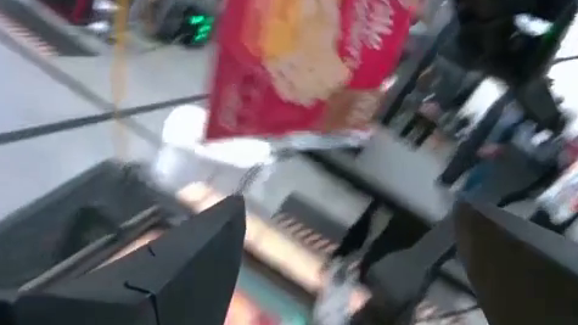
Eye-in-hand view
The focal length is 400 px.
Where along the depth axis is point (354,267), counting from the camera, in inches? 30.2 inches.
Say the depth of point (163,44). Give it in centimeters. 413.0 centimeters.
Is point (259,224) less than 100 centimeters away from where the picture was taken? Yes.
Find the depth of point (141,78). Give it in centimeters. 317.2 centimeters.
